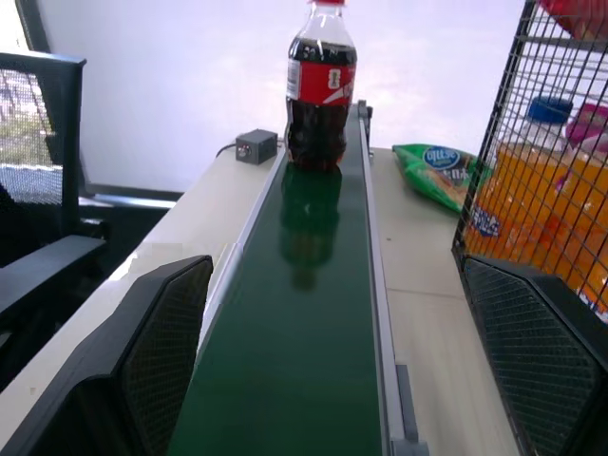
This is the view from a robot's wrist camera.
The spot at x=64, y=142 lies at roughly 70 centimeters from the camera.
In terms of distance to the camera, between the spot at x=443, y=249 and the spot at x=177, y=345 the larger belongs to the spot at x=443, y=249.
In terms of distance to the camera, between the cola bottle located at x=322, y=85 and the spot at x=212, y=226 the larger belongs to the spot at x=212, y=226.
